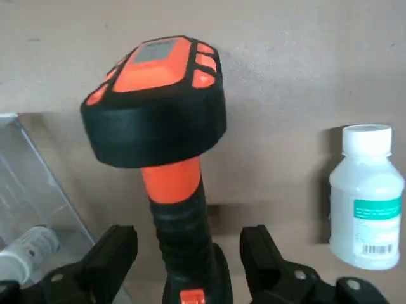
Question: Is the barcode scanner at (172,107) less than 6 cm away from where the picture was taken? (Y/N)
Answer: N

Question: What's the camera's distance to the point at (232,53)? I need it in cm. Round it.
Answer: about 18 cm

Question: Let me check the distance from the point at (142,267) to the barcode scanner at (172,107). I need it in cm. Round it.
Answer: about 18 cm

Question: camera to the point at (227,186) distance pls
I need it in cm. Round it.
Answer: about 20 cm

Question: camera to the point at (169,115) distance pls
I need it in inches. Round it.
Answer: about 4 in

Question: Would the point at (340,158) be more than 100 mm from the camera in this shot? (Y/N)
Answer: Y

